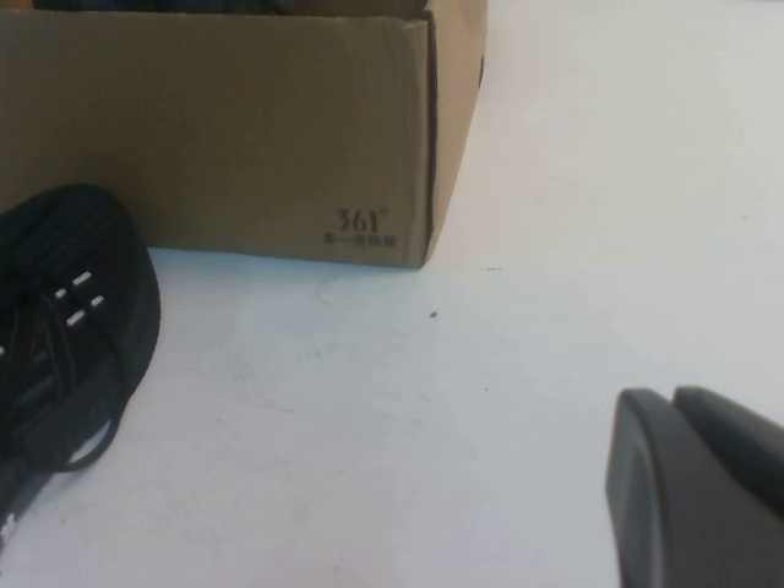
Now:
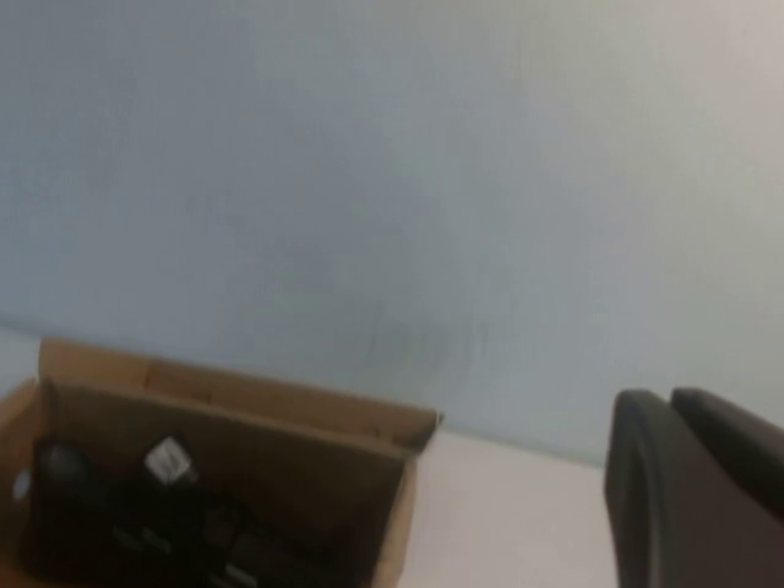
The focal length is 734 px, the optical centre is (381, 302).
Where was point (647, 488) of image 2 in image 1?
on the gripper
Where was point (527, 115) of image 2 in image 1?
out of view
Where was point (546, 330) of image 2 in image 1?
out of view
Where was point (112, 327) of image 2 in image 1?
out of view
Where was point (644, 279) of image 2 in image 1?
out of view
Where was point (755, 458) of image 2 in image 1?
on the gripper
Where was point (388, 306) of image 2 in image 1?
out of view
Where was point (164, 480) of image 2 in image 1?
out of view
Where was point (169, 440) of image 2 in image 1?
out of view
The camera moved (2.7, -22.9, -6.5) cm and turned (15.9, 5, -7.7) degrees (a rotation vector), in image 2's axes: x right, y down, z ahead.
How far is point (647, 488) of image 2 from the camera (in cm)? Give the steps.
In image 1: it moves with the camera, so can't triangulate
Estimated depth ≈ 8.7 cm
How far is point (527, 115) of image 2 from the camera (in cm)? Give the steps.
In image 1: out of view, so can't triangulate
Estimated depth ≈ 69.5 cm
